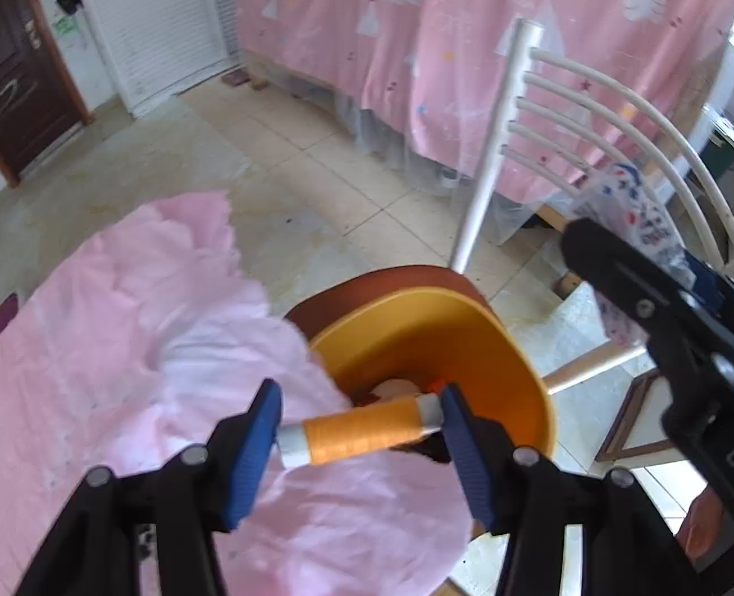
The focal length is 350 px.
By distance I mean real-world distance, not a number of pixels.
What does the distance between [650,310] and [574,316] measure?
115.4 cm

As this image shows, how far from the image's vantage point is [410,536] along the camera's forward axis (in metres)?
0.14

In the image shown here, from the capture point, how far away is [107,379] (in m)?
0.17

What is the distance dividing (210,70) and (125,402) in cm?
252.5

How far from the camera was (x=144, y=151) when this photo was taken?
149.1 cm

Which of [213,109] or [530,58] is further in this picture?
[213,109]

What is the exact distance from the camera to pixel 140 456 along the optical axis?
138mm

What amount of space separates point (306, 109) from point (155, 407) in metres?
1.76

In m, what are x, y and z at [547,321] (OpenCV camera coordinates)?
(0.589, 0.074, 1.019)

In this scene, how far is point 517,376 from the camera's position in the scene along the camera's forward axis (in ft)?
0.98

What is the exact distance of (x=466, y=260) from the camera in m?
0.59

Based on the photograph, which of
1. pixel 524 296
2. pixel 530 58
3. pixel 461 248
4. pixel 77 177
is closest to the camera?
pixel 530 58

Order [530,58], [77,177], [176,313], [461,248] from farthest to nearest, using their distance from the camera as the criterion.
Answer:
[77,177] → [461,248] → [530,58] → [176,313]

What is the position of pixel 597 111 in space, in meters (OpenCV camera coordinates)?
(0.239, -0.194, 0.260)

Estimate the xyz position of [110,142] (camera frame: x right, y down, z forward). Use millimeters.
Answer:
(-1622, -1012, 1590)

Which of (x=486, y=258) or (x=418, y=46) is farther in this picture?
(x=486, y=258)

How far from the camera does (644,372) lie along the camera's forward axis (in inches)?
33.53

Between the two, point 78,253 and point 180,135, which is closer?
point 78,253

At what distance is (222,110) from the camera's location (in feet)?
5.30

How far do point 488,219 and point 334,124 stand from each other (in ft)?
2.89

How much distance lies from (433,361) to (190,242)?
1.080 feet

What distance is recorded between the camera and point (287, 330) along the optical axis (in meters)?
0.21

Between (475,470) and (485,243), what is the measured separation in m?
1.18
